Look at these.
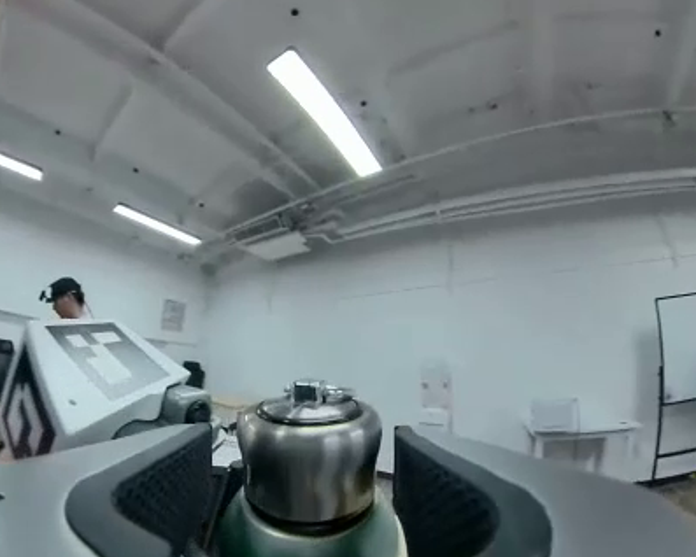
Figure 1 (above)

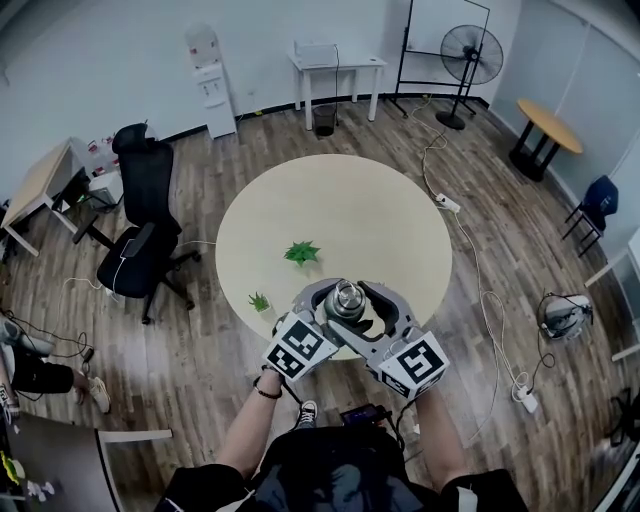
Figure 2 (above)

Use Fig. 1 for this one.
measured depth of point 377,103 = 2.37 m.
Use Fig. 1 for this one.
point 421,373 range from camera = 2.59 m.
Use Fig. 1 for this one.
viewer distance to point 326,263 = 3.60 m.
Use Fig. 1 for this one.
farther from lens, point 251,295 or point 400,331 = Point 251,295.
